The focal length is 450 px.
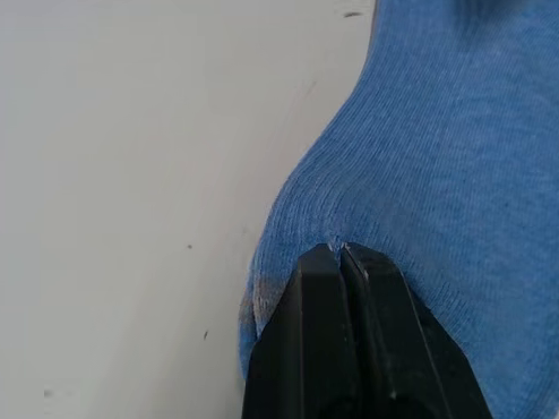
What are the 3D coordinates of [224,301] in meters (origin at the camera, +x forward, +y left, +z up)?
(0.120, 0.015, -0.024)

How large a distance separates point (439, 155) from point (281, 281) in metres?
0.059

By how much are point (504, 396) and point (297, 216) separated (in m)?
0.061

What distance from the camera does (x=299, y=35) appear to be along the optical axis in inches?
7.41

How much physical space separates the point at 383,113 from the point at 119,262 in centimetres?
9.1

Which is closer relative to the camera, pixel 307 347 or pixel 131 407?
pixel 307 347

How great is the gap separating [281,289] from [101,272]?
0.059 m

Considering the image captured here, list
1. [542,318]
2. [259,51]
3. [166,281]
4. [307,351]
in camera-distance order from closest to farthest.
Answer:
1. [307,351]
2. [542,318]
3. [166,281]
4. [259,51]

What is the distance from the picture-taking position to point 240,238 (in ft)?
0.427

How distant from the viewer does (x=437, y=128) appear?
0.132 m

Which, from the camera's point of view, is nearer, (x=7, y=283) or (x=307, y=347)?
(x=307, y=347)

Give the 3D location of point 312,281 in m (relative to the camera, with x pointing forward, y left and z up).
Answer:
(0.074, -0.005, -0.012)

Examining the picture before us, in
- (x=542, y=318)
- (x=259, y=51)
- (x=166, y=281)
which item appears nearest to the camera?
(x=542, y=318)

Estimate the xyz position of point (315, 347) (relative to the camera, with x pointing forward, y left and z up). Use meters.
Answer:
(0.062, -0.005, -0.019)

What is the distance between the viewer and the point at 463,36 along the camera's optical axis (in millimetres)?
152

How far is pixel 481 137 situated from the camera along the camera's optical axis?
0.128 m

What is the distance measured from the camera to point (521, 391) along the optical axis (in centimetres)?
9.3

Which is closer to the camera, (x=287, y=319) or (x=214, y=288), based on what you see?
(x=287, y=319)

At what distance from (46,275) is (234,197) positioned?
0.197ft

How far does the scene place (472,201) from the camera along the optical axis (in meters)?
0.117

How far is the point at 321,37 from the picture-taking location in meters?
0.185

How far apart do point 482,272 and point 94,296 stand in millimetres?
104

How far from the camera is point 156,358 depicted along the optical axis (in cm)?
11.6
